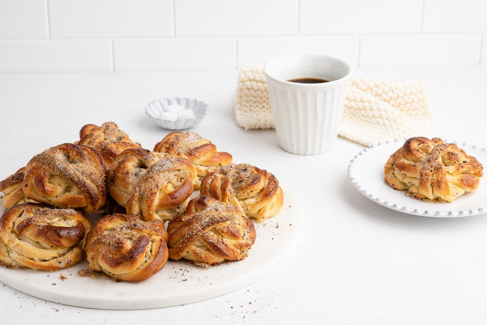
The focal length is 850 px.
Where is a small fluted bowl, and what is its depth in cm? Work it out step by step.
Location: (185, 105)
Edges: (145, 112), (206, 112)
Size in the image = 206 - 145 = 61 px
True size ≈ 7.0 cm
Depth = focal length × true size / size in the image = 850 × 7.0 / 61 = 97.5 cm
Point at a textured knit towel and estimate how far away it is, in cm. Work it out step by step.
Location: (359, 109)
Edges: (237, 99), (431, 115)
Size in the image = √((431 - 237)² + (115 - 99)²) = 195 px
True size ≈ 21.8 cm
Depth = focal length × true size / size in the image = 850 × 21.8 / 195 = 95.0 cm
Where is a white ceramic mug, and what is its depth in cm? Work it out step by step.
Location: (306, 101)
Edges: (306, 153), (307, 54)
Size in the image = √((307 - 306)² + (153 - 54)²) = 99 px
True size ≈ 10.5 cm
Depth = focal length × true size / size in the image = 850 × 10.5 / 99 = 90.2 cm
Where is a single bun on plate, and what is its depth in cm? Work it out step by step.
Location: (432, 169)
Edges: (385, 164), (482, 175)
Size in the image = √((482 - 385)² + (175 - 164)²) = 98 px
True size ≈ 9.2 cm
Depth = focal length × true size / size in the image = 850 × 9.2 / 98 = 79.8 cm
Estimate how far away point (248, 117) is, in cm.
95.8
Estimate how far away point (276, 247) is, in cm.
74.9
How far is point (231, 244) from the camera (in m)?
0.725
